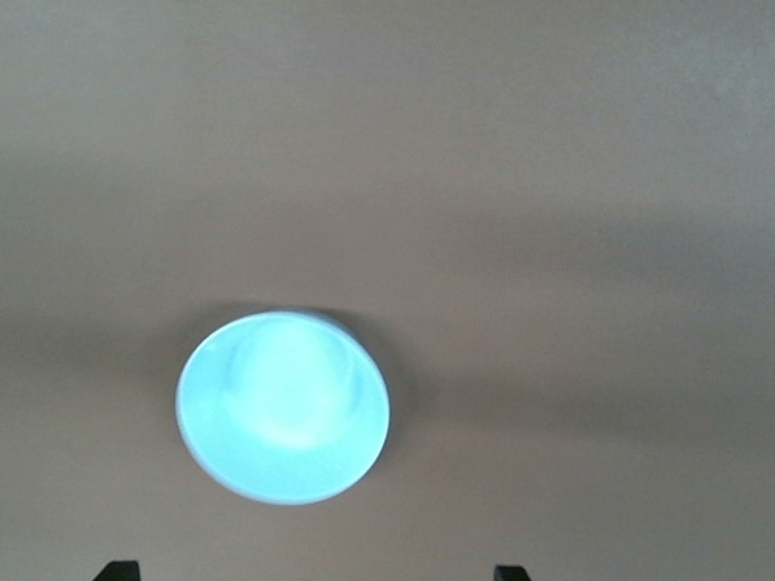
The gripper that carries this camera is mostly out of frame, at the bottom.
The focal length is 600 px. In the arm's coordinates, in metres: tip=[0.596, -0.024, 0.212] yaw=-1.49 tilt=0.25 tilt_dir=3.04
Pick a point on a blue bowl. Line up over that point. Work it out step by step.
Blue bowl: at (284, 405)
Going straight down, the gripper lands at: (354, 353)
Error right in the picture ≈ -0.046 m
Error up in the picture ≈ -0.048 m
Picture right, in the arm's axes = (cos(yaw), sin(yaw)) = (cos(-1.49), sin(-1.49)) = (0.081, -0.997)
Picture up, in the arm's axes = (-sin(yaw), cos(yaw)) = (0.997, 0.081)
Move = error right * picture right + error up * picture up = -0.046 * (0.081, -0.997) + (-0.048) * (0.997, 0.081) = (-0.052, 0.042) m
New position = tip + move = (0.596, -0.024) + (-0.052, 0.042) = (0.544, 0.018) m
Length of the move = sqrt((-0.052)^2 + 0.042^2) = 0.067 m
Already lined up (within 0.02 m)? 0.067 >= 0.02, so no
